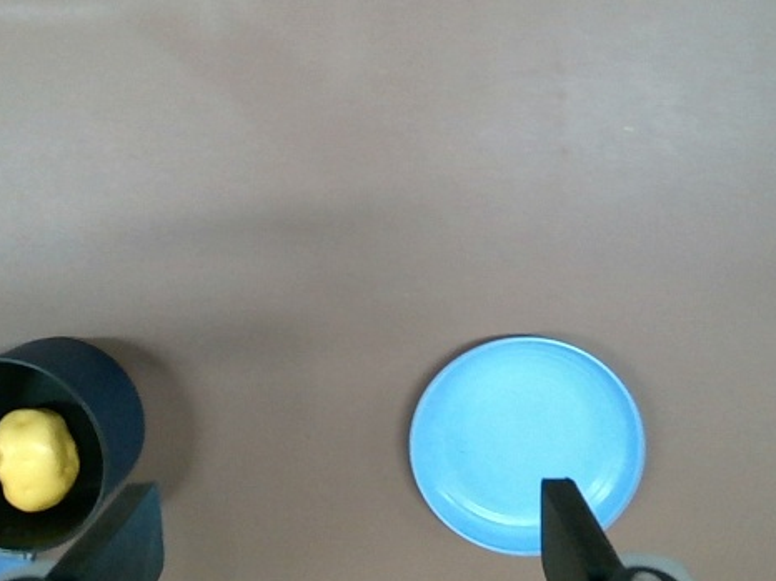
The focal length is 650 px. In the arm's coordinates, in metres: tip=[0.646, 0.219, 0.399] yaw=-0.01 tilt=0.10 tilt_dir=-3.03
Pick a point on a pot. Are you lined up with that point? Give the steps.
Pot: pixel (107, 395)
Spot straight below the gripper: (423, 265)
Offset right in the image ≈ -0.266 m
Offset up in the image ≈ -0.105 m
Image right, in the arm's axes = (cos(yaw), sin(yaw)) = (cos(-0.01), sin(-0.01)) = (1.000, -0.010)
Image up, in the arm's axes = (-sin(yaw), cos(yaw)) = (0.010, 1.000)
Move = offset right × image right + offset up × image up = -0.266 × (1.000, -0.010) + (-0.105) × (0.010, 1.000) = (-0.267, -0.102) m
Target = tip + move = (0.646, 0.219) + (-0.267, -0.102) = (0.379, 0.117) m
Length of the move = √((-0.267)² + (-0.102)²) = 0.286 m
Lined up (within 0.02 m)? 0.286 ≥ 0.02, so no
